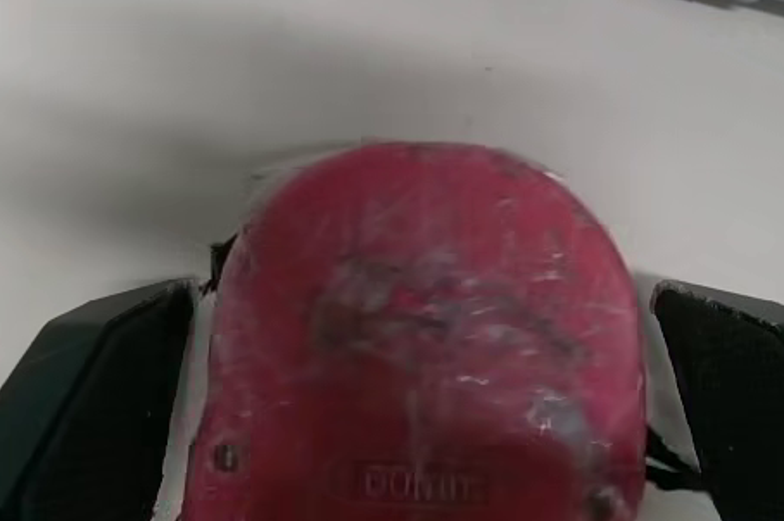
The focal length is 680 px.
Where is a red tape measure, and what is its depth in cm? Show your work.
Position in the image: (422, 357)
Endpoints: (212, 346), (643, 360)
Size in the image = sqrt((643 - 212)**2 + (360 - 346)**2) = 431 px
Actual size ~ 5.3 cm
Depth = focal length * actual size / size in the image = 680 * 5.3 / 431 = 8.4 cm
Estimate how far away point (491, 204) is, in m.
0.087
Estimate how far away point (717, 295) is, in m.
0.091
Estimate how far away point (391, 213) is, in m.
0.087
